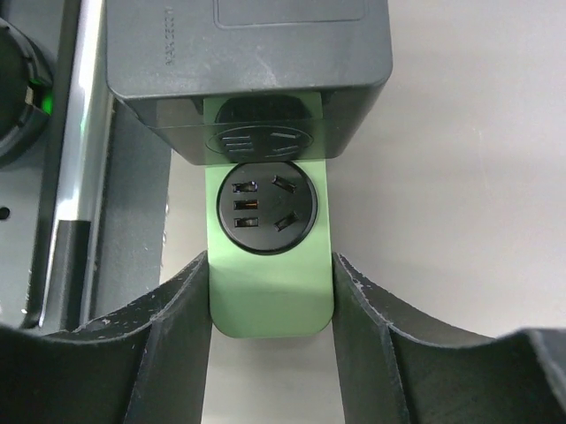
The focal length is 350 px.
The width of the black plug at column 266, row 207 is four centimetres.
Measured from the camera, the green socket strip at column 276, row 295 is thirteen centimetres away.
